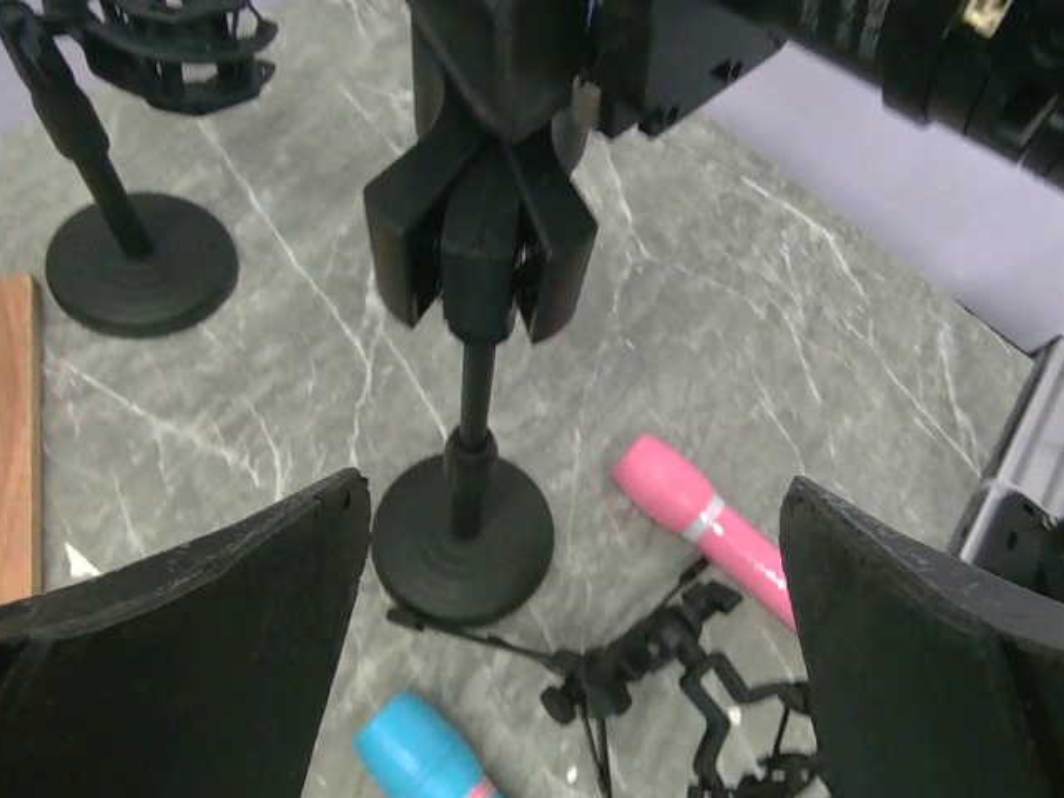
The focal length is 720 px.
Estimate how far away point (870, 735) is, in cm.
9.8
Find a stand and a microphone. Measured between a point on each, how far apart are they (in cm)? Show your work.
Stand: pixel (142, 253), depth ~ 45.5 cm
Microphone: pixel (660, 481), depth ~ 45.1 cm
Difference in the image plane ~ 36.2 cm
Depth difference = 45.5 - 45.1 = 0.4 cm
Straight-line distance = sqrt(difference in the image plane**2 + depth difference**2) = sqrt(36.2**2 + 0.4**2) = 36.2 cm
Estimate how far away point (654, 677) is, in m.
0.44
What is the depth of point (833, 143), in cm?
66.5
